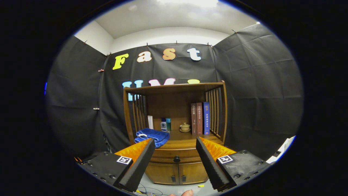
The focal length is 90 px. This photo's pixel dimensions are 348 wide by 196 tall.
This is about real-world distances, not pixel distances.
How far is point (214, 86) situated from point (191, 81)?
708 millimetres

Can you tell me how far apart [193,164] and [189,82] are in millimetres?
1041

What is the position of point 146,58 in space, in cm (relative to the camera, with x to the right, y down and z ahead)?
(-44.8, -74.1, 114.3)

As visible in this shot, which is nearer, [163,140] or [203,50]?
[163,140]

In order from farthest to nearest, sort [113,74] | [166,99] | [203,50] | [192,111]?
[203,50] > [113,74] > [166,99] > [192,111]

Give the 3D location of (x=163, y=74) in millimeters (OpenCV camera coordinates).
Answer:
(-169, -421, 1136)

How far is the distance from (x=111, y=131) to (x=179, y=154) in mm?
1211

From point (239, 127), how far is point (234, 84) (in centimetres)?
59.3

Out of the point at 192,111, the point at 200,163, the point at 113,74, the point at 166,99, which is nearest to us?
the point at 200,163

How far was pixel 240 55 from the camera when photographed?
2.426ft

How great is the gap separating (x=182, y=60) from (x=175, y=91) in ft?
2.579

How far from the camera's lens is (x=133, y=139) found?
445 millimetres

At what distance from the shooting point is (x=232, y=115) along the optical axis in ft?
3.086

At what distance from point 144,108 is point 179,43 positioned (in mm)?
1334

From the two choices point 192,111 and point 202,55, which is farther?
point 202,55

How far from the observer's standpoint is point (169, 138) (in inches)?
22.52

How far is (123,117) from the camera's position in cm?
105.9

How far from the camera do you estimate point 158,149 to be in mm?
420

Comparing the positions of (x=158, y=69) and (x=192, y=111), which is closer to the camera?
(x=192, y=111)

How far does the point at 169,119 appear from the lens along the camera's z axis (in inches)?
26.86

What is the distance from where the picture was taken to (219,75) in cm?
113.7

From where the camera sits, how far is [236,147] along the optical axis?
0.792 metres

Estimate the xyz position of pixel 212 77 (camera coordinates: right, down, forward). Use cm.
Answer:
(52.6, -38.8, 116.4)
